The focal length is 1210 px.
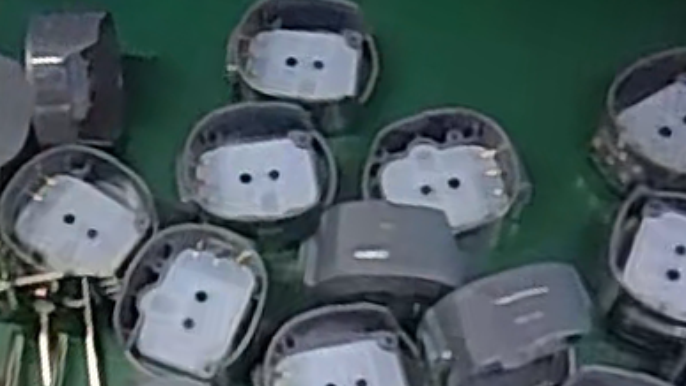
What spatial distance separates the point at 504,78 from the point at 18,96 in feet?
0.363

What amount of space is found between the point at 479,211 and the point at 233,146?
0.047 metres

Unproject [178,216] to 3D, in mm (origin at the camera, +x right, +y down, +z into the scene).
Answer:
(-30, 4, 220)

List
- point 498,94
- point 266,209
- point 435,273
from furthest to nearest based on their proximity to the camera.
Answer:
point 498,94
point 266,209
point 435,273

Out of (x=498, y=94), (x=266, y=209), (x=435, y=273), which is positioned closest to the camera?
(x=435, y=273)

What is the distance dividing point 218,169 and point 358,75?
1.32 inches

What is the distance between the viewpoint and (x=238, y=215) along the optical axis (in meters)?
0.222

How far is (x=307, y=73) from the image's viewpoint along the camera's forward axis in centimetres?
23.5

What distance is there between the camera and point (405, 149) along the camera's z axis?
0.749ft

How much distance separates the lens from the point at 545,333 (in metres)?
0.191

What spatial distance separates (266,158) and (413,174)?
0.090 ft

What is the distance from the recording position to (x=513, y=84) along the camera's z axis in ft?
0.907

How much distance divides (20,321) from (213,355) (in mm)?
36

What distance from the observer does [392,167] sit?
0.227 metres

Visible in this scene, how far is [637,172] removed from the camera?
0.223m

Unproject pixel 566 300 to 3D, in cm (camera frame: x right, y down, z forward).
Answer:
(3.5, 1.7, 19.4)

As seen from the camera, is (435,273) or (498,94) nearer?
(435,273)

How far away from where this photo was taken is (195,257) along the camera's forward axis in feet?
0.709

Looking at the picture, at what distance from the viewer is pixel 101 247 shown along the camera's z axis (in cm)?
21.8

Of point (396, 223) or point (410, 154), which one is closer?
point (396, 223)

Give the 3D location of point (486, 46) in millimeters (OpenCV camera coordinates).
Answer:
(32, -33, 278)

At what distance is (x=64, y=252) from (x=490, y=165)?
0.079 metres

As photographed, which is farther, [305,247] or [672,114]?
[672,114]
